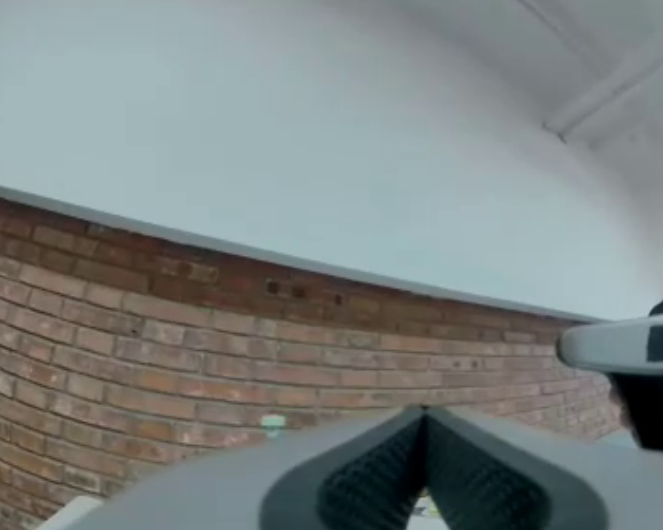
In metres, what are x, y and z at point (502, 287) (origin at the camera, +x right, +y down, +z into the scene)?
(0.598, 0.083, 0.893)

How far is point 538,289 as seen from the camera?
94.2cm

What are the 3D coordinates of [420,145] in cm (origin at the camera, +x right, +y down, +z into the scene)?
(31.6, -46.0, 100.7)

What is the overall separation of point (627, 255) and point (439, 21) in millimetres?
2070

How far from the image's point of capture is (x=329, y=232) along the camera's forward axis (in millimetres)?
795

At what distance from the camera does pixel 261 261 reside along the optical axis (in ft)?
2.865

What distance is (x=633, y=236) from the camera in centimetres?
145.3

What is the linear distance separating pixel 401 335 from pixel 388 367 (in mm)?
114

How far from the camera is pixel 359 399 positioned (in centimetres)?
80.5

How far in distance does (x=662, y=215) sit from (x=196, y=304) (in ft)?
12.288

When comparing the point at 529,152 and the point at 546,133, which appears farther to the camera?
the point at 546,133

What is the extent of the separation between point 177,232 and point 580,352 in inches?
31.56

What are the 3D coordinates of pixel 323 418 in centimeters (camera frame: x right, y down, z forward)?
(-3.9, 42.5, 76.6)

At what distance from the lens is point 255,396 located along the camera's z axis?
0.751m

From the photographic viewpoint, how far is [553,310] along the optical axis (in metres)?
0.944

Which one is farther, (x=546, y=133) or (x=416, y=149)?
(x=546, y=133)

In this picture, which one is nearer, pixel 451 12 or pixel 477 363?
pixel 477 363

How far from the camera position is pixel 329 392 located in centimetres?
79.4

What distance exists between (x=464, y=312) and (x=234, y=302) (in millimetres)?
778

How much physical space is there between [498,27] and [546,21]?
1.005 feet

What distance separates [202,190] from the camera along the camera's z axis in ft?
2.433

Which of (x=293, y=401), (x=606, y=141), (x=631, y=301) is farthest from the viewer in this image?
(x=606, y=141)

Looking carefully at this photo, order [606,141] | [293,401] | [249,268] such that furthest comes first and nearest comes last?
[606,141] > [249,268] > [293,401]
